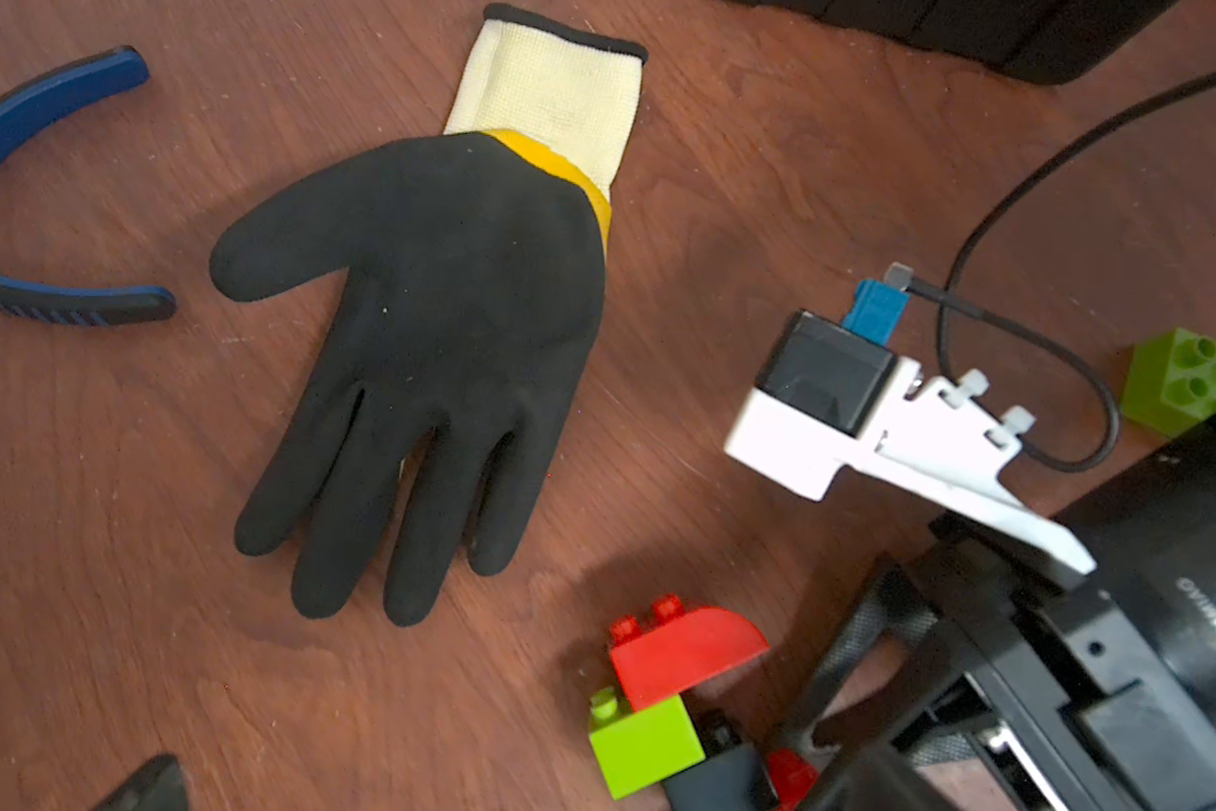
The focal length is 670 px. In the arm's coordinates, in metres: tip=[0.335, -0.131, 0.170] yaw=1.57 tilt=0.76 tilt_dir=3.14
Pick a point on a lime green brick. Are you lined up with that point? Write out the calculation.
Lime green brick: pixel (643, 741)
Where the gripper would land if lowered straight down: (524, 669)
Offset right in the image ~ 0.037 m
Offset up in the image ~ -0.018 m
Image right, in the arm's axes = (cos(yaw), sin(yaw)) = (cos(1.57), sin(1.57)) = (0.001, 1.000)
Image up, in the arm's axes = (-sin(yaw), cos(yaw)) = (-1.000, 0.001)
Move = offset right * image right + offset up * image up = 0.037 * (0.001, 1.000) + (-0.018) * (-1.000, 0.001) = (0.018, 0.037) m
New position = tip + move = (0.335, -0.131) + (0.018, 0.037) = (0.353, -0.094) m
Length of the move = sqrt(0.018**2 + 0.037**2) = 0.041 m
Lined up (within 0.02 m)? 0.041 >= 0.02, so no
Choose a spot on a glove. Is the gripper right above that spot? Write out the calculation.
Glove: pixel (462, 224)
Where the gripper would land if lowered straight down: (524, 669)
Offset right in the image ~ -0.025 m
Offset up in the image ~ 0.158 m
Image right, in the arm's axes = (cos(yaw), sin(yaw)) = (cos(1.57), sin(1.57)) = (0.001, 1.000)
Image up, in the arm's axes = (-sin(yaw), cos(yaw)) = (-1.000, 0.001)
Move = offset right * image right + offset up * image up = -0.025 * (0.001, 1.000) + 0.158 * (-1.000, 0.001) = (-0.158, -0.025) m
New position = tip + move = (0.335, -0.131) + (-0.158, -0.025) = (0.177, -0.156) m
Length of the move = sqrt((-0.158)**2 + (-0.025)**2) = 0.160 m
Lined up (within 0.02 m)? 0.160 >= 0.02, so no
